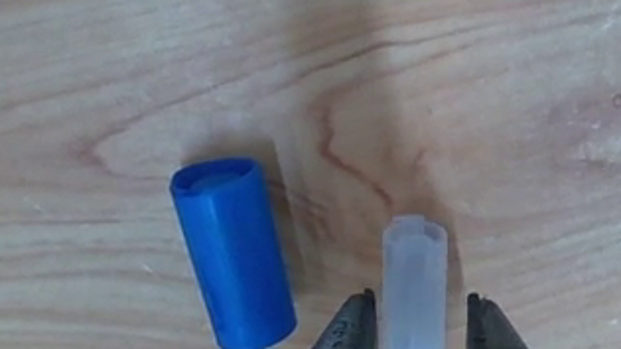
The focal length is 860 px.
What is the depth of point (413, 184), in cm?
15.3
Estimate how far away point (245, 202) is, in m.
0.139
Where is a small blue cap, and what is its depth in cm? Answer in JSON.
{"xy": [221, 202], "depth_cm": 13.7}
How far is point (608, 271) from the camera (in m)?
0.163
